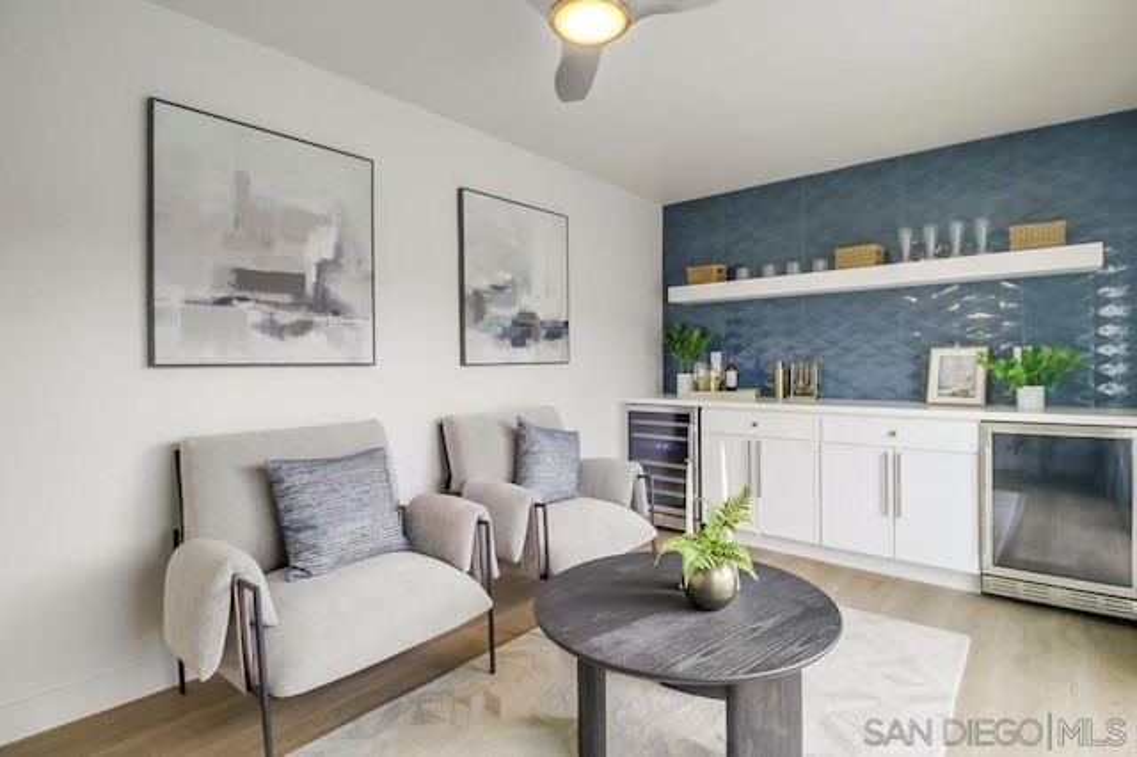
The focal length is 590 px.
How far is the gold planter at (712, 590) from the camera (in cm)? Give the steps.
Opposite edges: (683, 587), (739, 587)
Real span: about 16.2 cm
Apparent span = 739 - 683 = 56 px
Depth = focal length * real span / apparent span = 590 * 16.2 / 56 = 170.7 cm
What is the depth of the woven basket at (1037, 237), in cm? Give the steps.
Opposite edges: (1008, 238), (1067, 232)
Real span: about 31.8 cm
Apparent span = sqrt((1067 - 1008)^2 + (238 - 232)^2) = 59 px
Depth = focal length * real span / apparent span = 590 * 31.8 / 59 = 318.0 cm
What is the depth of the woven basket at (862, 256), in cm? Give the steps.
Opposite edges: (833, 258), (885, 253)
Real span: about 33.0 cm
Apparent span = sqrt((885 - 833)^2 + (258 - 253)^2) = 52 px
Depth = focal length * real span / apparent span = 590 * 33.0 / 52 = 374.4 cm
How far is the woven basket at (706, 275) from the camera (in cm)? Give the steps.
Opposite edges: (685, 275), (727, 271)
Real span: about 32.2 cm
Apparent span = sqrt((727 - 685)^2 + (275 - 271)^2) = 42 px
Depth = focal length * real span / apparent span = 590 * 32.2 / 42 = 452.3 cm
